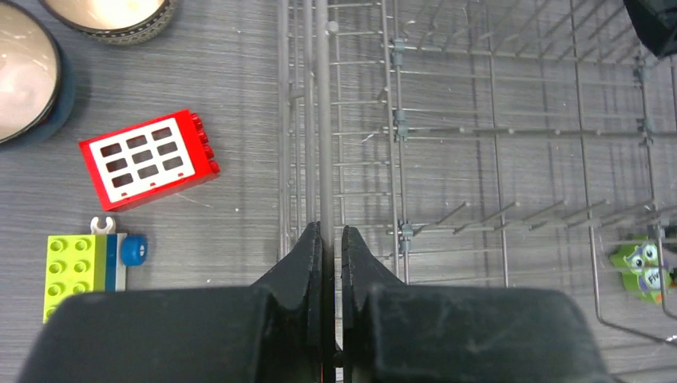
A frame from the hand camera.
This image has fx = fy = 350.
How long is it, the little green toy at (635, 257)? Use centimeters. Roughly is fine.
8
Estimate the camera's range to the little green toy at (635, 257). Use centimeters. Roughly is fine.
40
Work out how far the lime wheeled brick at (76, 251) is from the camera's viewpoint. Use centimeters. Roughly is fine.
25
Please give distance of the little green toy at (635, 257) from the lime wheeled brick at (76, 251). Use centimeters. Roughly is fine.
57
